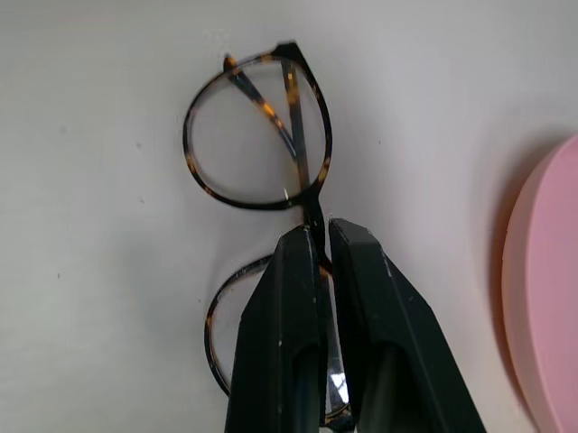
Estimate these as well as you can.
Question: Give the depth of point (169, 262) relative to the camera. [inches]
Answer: 4.3 inches.

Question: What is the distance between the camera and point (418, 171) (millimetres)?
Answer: 165 millimetres.

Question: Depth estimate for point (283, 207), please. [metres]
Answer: 0.126 metres.

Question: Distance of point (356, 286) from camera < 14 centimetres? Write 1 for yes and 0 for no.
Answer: 1

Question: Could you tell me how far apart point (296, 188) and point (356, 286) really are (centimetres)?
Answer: 6.6 centimetres.

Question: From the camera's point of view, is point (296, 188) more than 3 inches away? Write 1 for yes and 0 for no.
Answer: 1

